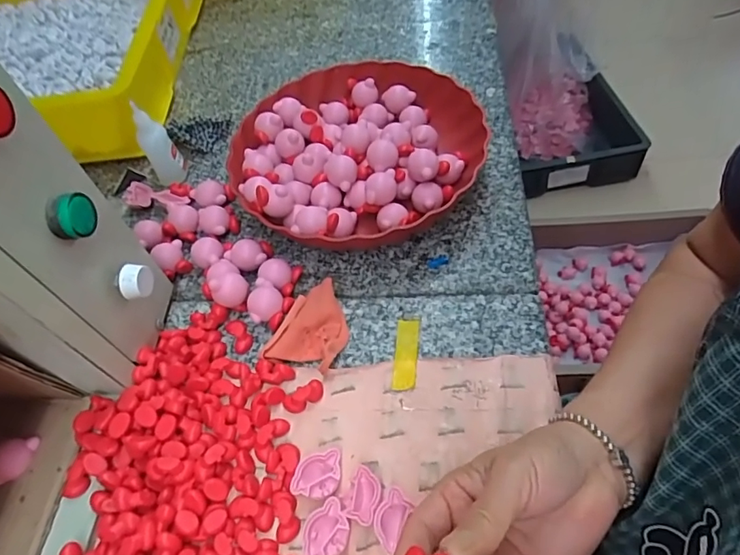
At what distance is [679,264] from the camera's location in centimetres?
37.5

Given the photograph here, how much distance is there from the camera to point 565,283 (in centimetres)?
126.9

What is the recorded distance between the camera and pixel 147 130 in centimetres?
51.9

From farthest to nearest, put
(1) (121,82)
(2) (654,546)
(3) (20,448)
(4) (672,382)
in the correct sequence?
(1) (121,82) > (3) (20,448) > (4) (672,382) > (2) (654,546)

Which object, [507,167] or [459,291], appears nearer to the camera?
[459,291]

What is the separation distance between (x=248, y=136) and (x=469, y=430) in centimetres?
35.3

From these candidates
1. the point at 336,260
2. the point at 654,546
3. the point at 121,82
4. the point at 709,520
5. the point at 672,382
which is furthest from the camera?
the point at 121,82

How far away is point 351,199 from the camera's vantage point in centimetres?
47.8

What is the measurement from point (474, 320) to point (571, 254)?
1.011 metres

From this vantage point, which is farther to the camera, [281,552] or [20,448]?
[20,448]

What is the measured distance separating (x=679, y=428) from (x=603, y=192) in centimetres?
138.7

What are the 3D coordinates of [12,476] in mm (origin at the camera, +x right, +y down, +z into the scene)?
(-252, 140, 351)

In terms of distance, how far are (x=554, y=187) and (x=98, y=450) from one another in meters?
1.389

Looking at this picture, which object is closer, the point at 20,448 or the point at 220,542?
the point at 220,542

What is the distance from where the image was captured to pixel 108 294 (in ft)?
1.184

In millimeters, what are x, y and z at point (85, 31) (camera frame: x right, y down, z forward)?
(-417, -361, 741)

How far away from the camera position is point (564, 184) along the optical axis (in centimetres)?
146.9

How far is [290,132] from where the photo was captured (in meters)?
0.498

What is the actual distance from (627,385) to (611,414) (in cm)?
2.4

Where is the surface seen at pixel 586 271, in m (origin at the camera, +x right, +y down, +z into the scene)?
(0.555, -0.016, 1.290)

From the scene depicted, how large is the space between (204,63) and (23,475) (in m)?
0.569

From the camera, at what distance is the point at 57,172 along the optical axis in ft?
1.037

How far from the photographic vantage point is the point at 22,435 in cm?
36.6
